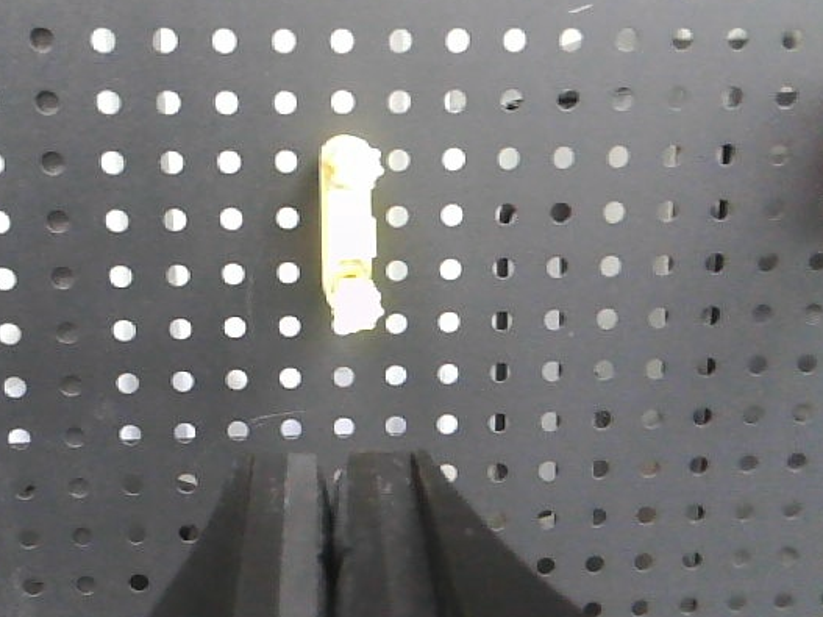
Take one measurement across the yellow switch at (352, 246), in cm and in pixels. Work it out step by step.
Real size: about 5.3 cm
Endpoints: (352, 136), (352, 331)
Size in pixels = 331 - 136 = 195 px
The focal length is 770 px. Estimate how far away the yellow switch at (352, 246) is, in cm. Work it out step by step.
Depth = focal length * real size / size in pixels = 770 * 5.3 / 195 = 20.9 cm
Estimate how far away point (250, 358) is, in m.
0.227
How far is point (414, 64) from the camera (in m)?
0.215
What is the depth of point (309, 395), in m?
0.230
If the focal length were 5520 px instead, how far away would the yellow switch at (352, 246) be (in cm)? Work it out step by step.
Depth = focal length * real size / size in pixels = 5520 * 5.3 / 195 = 150.0 cm
